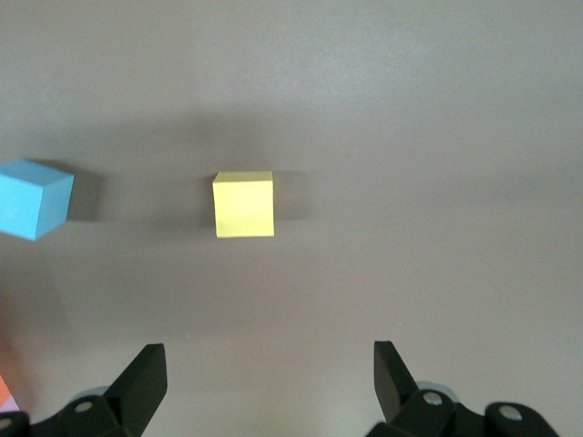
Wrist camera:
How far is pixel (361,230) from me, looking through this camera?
45.0 cm
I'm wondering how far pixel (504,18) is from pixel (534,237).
27.5 cm
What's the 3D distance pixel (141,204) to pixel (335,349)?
32.9 cm
